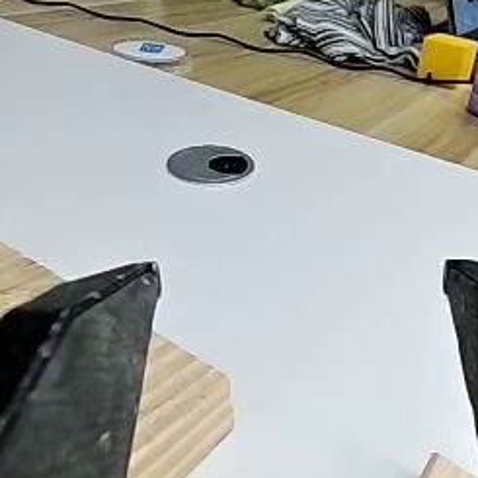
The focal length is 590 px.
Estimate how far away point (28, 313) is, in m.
0.074
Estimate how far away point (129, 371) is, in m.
0.089
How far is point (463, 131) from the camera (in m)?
0.560
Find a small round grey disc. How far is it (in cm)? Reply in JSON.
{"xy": [199, 162], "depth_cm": 41.2}
